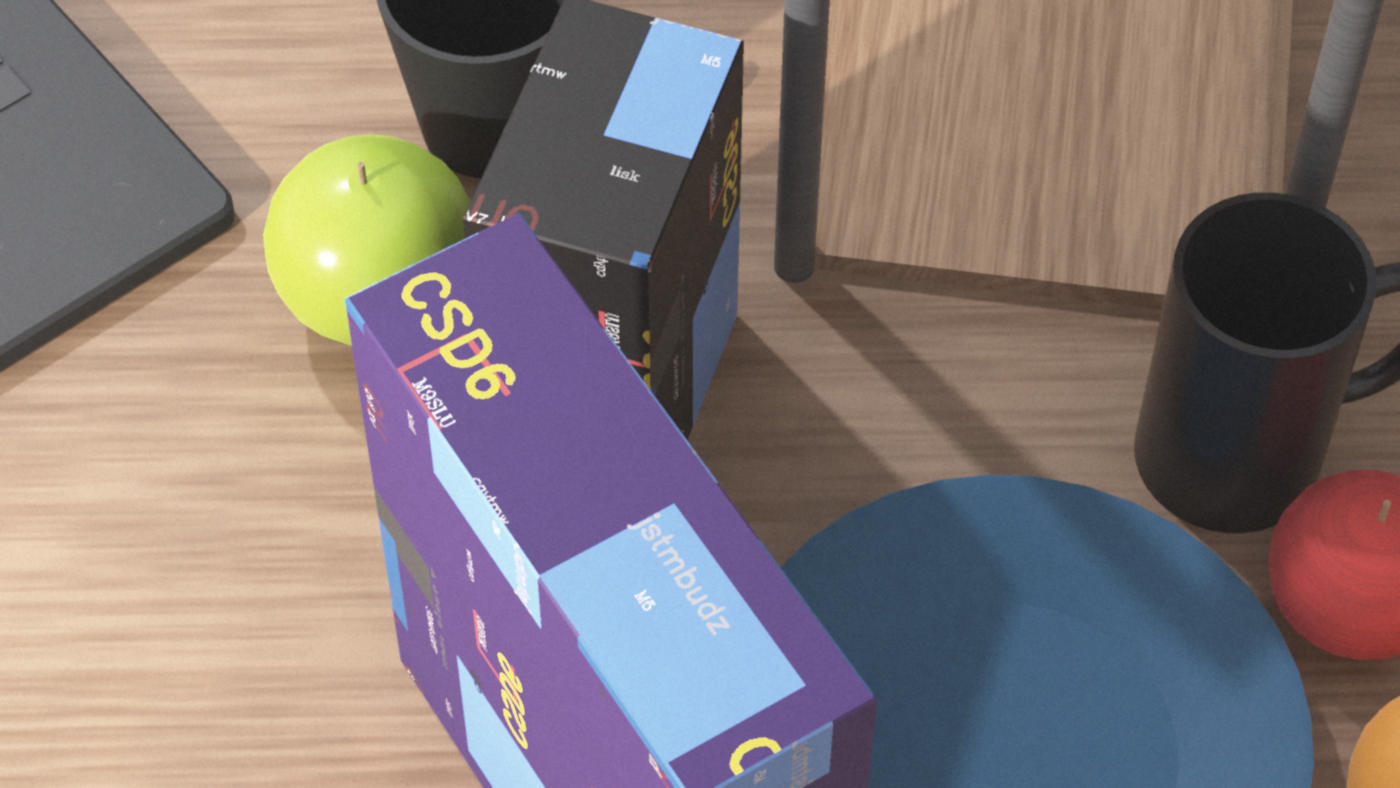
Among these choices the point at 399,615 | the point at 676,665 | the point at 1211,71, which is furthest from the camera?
the point at 1211,71

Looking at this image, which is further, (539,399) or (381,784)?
(381,784)

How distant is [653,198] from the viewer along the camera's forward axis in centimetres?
99.7

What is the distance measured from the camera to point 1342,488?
3.475ft

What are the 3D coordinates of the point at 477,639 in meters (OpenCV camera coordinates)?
(-0.066, 0.073, 0.959)

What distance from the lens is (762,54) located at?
1227 millimetres

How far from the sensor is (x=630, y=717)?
0.836 m

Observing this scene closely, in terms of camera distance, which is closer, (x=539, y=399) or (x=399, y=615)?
(x=539, y=399)

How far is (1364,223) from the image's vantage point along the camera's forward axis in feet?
3.888

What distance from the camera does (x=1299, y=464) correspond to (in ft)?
3.556

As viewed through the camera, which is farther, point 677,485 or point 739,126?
point 739,126

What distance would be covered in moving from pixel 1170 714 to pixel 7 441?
1.353 feet

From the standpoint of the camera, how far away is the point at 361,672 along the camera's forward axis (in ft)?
3.551

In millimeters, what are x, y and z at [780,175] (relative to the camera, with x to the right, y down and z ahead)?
(28, -76, 1122)

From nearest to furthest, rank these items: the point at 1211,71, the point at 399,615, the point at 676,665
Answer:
the point at 676,665 < the point at 399,615 < the point at 1211,71

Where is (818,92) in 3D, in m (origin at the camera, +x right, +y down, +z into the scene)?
(0.040, -0.101, 1.080)

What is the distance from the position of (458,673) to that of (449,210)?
186 millimetres

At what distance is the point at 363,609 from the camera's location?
109.5 cm

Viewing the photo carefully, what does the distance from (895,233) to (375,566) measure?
0.741 feet

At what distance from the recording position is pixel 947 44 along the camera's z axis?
1218 millimetres

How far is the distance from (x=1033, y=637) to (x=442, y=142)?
0.285 metres

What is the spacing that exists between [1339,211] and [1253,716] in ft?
0.729

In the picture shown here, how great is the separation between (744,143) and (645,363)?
19.9 cm
